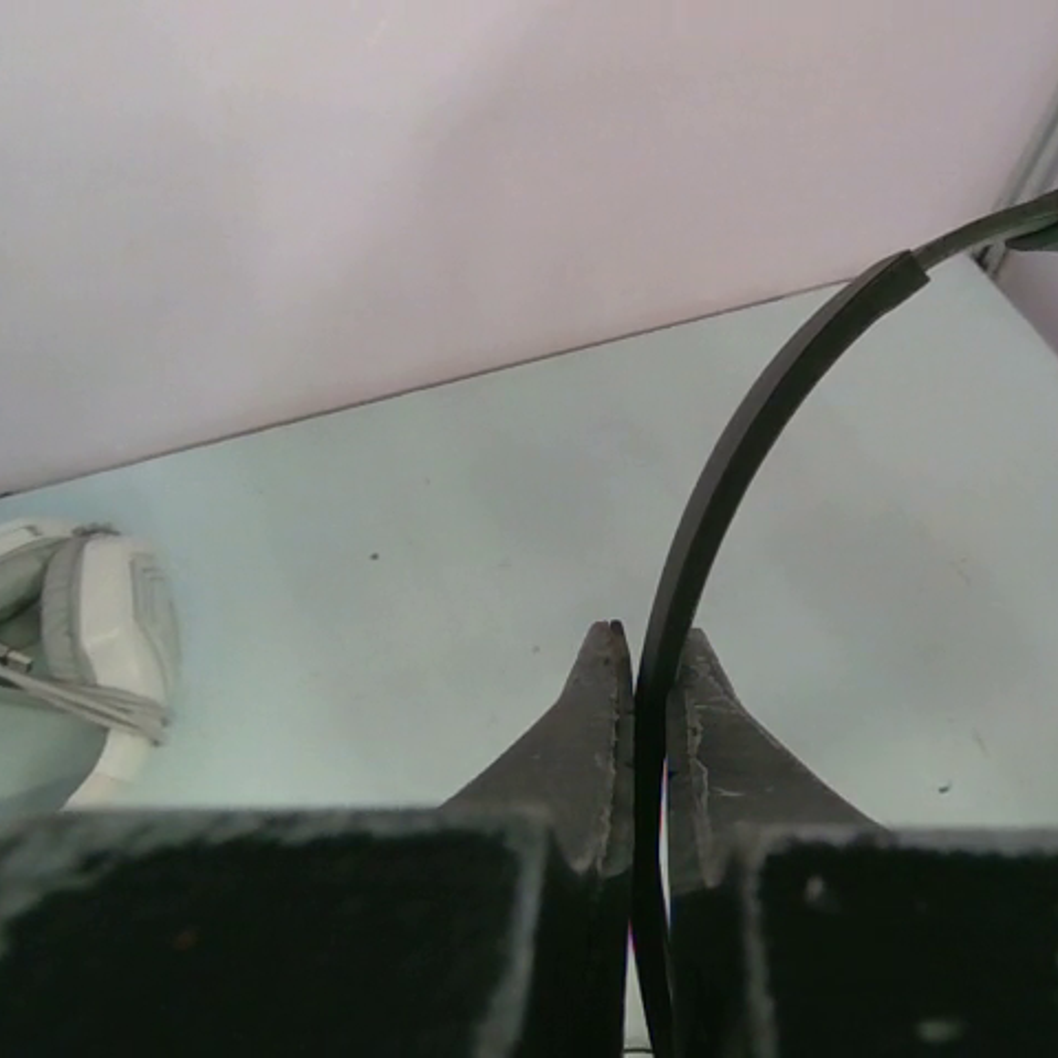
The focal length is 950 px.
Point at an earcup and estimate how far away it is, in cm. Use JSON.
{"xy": [62, 655], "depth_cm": 51.5}
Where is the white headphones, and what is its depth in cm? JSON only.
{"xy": [49, 589], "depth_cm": 52.3}
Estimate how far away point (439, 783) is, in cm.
59.4
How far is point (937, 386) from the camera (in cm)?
86.2
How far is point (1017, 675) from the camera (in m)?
0.707
